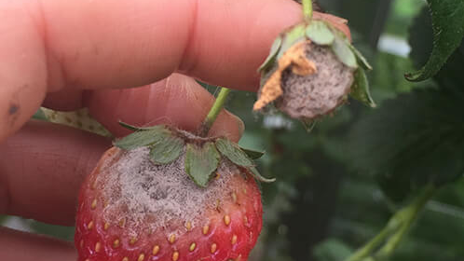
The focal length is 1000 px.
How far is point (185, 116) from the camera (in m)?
0.21
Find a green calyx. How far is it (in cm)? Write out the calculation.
Location: (190, 151)
Edges: (116, 140), (272, 179)
Span in pixels = sqrt((272 - 116)^2 + (179 - 140)^2) = 161 px
Physical span ≈ 2.9 cm
Distance from the camera = focal length * physical span / span in pixels = 1000 * 2.9 / 161 = 18.0 cm
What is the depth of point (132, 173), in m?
0.18
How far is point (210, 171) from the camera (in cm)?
17.7
